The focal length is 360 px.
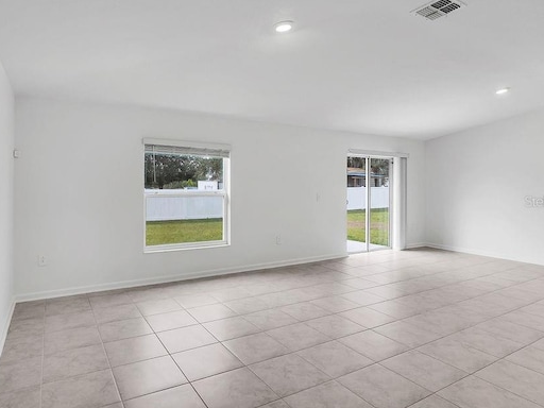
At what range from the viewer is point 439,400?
7.34ft

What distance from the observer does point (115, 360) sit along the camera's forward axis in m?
2.57

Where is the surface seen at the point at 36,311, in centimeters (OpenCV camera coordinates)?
(-236, 108, 345)

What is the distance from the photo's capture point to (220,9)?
8.00ft

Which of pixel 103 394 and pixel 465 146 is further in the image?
pixel 465 146

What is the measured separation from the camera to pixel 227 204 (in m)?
5.21

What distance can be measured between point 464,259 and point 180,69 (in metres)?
5.72

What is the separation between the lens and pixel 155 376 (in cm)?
238

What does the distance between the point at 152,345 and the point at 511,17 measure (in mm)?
3948

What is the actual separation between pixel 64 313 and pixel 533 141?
721 cm

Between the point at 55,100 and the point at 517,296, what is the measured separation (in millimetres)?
5792

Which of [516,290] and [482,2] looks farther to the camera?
[516,290]

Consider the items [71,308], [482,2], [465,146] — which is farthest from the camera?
[465,146]

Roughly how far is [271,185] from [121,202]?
88.8 inches

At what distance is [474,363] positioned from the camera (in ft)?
8.94

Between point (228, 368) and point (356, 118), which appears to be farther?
point (356, 118)

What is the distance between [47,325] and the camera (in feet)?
10.2

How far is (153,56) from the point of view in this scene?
308 cm

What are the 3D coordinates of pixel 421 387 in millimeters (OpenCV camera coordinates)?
(944, 1167, 2370)

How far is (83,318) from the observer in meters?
3.34

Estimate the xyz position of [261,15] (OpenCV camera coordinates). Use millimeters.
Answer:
(-78, -1371, 2600)

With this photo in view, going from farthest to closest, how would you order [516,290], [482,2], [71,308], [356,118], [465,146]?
[465,146] → [356,118] → [516,290] → [71,308] → [482,2]

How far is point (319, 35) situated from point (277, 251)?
3438mm
